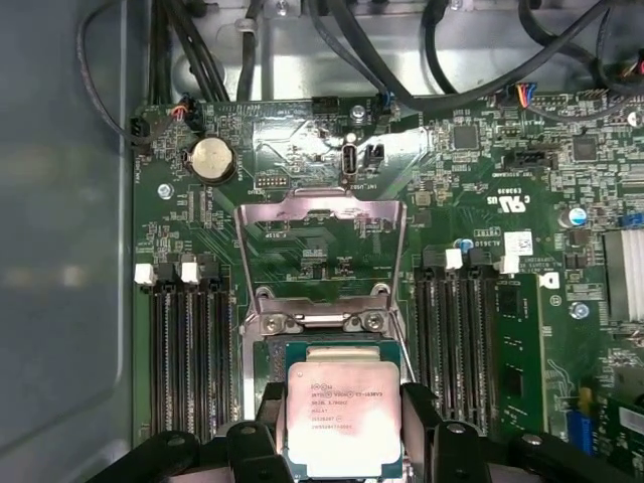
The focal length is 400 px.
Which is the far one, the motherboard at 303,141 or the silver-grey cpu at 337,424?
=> Probably the motherboard.
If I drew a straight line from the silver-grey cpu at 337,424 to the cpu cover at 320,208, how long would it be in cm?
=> I get 9.5 cm.
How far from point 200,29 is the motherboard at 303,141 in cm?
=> About 9.1 cm apart.
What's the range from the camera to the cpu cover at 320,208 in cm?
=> Close to 19.2 cm.
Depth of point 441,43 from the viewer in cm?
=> About 21.2 cm.
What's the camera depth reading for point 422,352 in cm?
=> That's 18.5 cm.
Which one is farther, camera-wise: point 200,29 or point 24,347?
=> Point 200,29, by depth.
